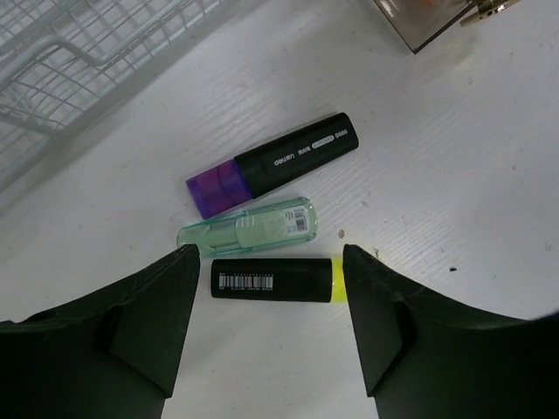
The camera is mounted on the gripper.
**Question:** Pulling a blind down over this picture from the top, which disappears first: the purple cap at pixel x=218, y=189 or the yellow cap at pixel x=336, y=292?
**Answer:** the purple cap

**Question:** After turning the picture upside down, would the purple cap at pixel x=218, y=189 end up nearer the bottom edge than the yellow cap at pixel x=336, y=292?
**Answer:** yes

